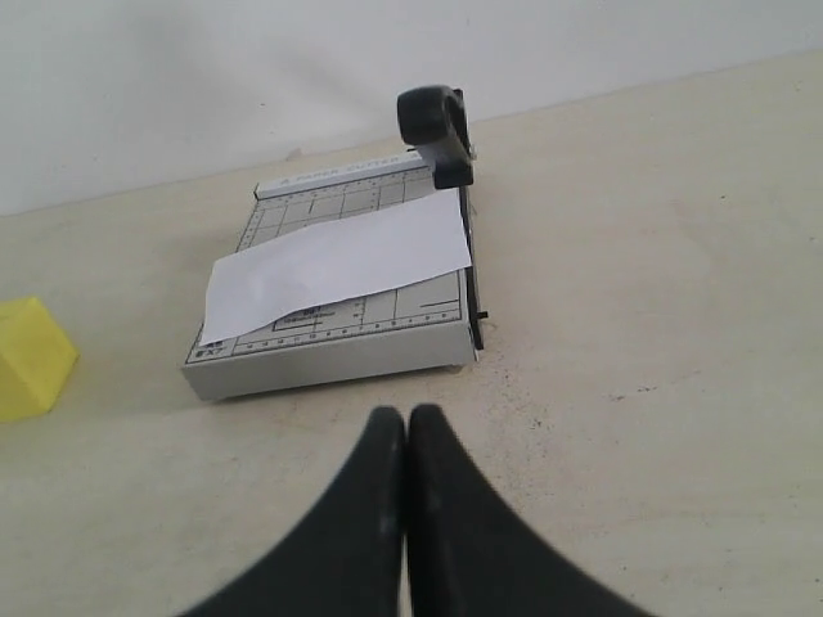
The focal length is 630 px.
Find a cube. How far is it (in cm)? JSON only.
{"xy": [39, 356], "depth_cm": 44.8}
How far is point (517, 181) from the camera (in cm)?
54.1
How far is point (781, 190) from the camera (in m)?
0.442
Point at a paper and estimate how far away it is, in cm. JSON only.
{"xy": [401, 244], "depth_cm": 43.3}
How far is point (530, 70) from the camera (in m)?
0.627
